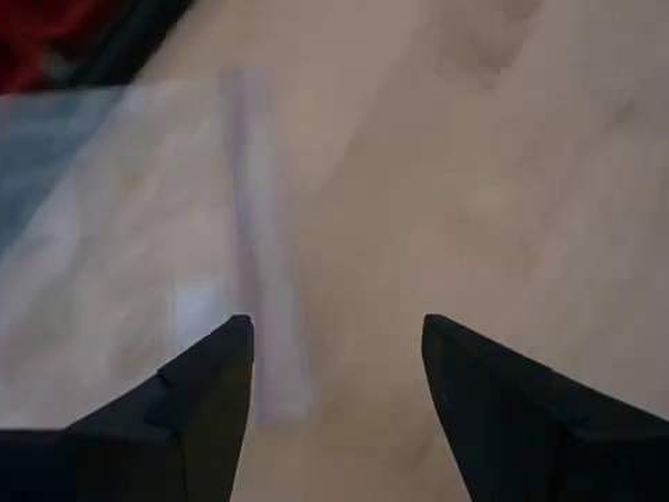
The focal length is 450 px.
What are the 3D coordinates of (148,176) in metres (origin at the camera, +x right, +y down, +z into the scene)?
(-0.089, -0.036, 0.210)

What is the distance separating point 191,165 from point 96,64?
82 mm

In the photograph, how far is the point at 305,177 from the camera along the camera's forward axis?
0.630 feet

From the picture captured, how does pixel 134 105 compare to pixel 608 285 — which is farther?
pixel 134 105

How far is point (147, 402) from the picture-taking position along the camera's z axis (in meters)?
0.062

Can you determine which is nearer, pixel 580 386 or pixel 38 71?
pixel 580 386

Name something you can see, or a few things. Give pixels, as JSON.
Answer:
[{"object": "empty clear bag", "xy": [92, 251]}]

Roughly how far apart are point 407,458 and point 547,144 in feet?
0.409

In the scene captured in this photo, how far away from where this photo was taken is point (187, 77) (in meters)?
0.226

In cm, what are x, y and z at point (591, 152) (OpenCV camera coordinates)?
(9.4, -3.6, 17.1)

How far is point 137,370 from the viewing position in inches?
7.01

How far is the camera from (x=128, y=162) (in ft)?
0.705

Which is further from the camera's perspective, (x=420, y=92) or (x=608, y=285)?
(x=420, y=92)

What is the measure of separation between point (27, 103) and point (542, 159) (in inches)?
9.30

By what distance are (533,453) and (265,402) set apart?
4.51 inches

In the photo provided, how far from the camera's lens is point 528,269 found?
0.162 m

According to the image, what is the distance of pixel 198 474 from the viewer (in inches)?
2.53

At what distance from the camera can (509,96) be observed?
0.185 m
